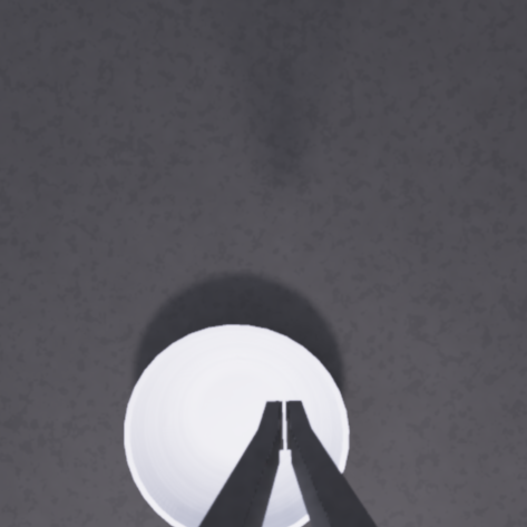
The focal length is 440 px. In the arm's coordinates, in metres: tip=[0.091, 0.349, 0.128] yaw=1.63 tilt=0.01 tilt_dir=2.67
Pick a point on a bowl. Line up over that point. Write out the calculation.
Bowl: at (220, 416)
Where the gripper would land: (281, 350)
Error right in the picture ≈ -0.040 m
Error up in the picture ≈ -0.045 m
Picture right, in the arm's axes = (cos(yaw), sin(yaw)) = (cos(1.63), sin(1.63)) = (-0.059, 0.998)
Picture up, in the arm's axes = (-sin(yaw), cos(yaw)) = (-0.998, -0.059)
Move = error right × picture right + error up × picture up = -0.040 × (-0.059, 0.998) + (-0.045) × (-0.998, -0.059) = (0.047, -0.037) m
New position = tip + move = (0.091, 0.349) + (0.047, -0.037) = (0.138, 0.312) m
Length of the move = √(0.047² + (-0.037)²) = 0.060 m
Lined up to begin with (within 0.02 m)? 0.060 ≥ 0.02, so no
